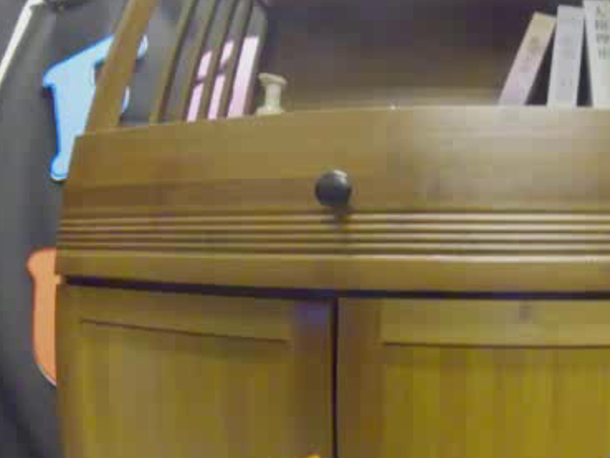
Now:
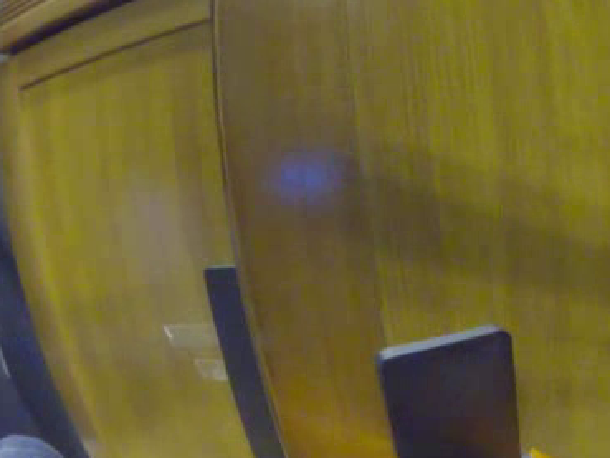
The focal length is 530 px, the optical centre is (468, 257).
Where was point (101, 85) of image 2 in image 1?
[162, 355]
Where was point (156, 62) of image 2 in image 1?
[212, 356]
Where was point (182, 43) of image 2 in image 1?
[236, 350]
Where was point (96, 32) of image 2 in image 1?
[159, 307]
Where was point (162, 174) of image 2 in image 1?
[212, 440]
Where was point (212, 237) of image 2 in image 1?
out of view
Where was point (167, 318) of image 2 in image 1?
out of view
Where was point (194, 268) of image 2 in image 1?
out of view
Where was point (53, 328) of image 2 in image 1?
out of view
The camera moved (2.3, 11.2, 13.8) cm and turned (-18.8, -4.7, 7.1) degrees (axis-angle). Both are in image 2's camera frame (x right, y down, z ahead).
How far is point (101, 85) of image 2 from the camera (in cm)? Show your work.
Match in image 1: (162, 355)
Lens distortion: too large to triangulate
Estimated depth ≈ 25.8 cm
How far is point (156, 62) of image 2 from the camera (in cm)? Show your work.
Match in image 1: (212, 356)
Lens distortion: too large to triangulate
Estimated depth ≈ 25.2 cm
